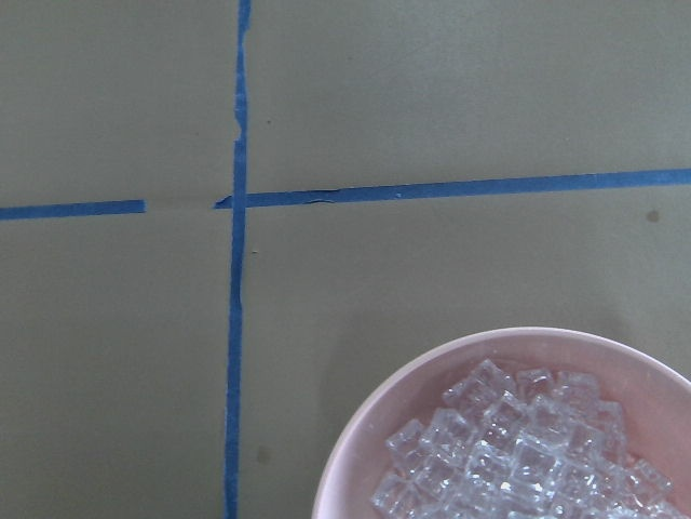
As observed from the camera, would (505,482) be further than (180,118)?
No

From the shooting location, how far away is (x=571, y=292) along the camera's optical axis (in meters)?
0.323

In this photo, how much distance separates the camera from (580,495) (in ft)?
0.856

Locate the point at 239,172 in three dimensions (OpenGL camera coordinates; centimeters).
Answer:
(-7.9, 6.2, -36.4)

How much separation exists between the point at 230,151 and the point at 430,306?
0.183 metres

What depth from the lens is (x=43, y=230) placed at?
37.9 cm

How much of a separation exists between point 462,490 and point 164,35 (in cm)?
38.1

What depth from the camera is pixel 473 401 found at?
28.2cm

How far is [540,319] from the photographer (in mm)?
324

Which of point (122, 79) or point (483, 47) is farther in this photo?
point (122, 79)

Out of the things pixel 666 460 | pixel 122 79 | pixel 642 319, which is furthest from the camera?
pixel 122 79

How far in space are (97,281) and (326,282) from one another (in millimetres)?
171

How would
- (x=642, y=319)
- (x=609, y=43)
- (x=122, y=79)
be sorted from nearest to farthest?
1. (x=642, y=319)
2. (x=609, y=43)
3. (x=122, y=79)

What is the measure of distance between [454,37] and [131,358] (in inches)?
12.80

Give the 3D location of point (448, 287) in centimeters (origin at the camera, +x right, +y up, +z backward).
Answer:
(6.8, -2.0, -33.4)

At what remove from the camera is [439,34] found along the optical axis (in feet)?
1.176

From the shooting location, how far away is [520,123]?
13.46 inches

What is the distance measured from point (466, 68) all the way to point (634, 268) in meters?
0.175

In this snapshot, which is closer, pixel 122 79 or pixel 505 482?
pixel 505 482

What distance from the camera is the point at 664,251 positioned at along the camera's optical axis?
0.319m

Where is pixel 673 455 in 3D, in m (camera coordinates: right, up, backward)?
(0.167, -0.101, -0.254)

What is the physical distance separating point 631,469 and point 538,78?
0.824 ft

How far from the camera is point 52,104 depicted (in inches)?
15.49
